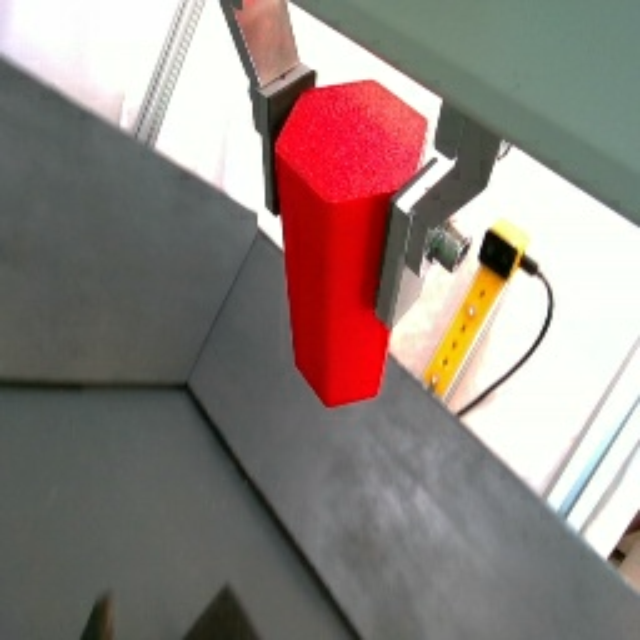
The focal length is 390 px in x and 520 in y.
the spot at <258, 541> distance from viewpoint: 36 cm
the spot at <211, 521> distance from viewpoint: 34 cm
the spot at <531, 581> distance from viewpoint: 35 cm
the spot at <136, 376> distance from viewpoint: 40 cm
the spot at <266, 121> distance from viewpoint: 13 cm
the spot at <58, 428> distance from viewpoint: 31 cm
